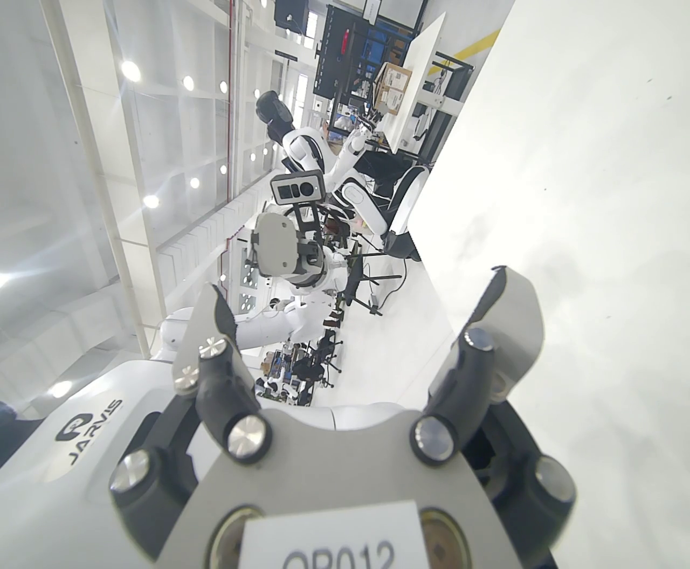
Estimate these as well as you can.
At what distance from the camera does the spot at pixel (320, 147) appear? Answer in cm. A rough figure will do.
The depth is 136 cm.
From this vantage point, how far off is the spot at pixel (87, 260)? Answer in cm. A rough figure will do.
323 cm.
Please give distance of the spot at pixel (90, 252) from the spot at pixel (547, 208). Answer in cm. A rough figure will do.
It's about 485 cm.
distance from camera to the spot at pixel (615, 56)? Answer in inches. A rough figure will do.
The camera is 8 in from the spot at pixel (615, 56).
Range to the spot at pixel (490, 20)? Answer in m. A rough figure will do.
1.76 m from the camera.
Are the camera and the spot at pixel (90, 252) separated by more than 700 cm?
no
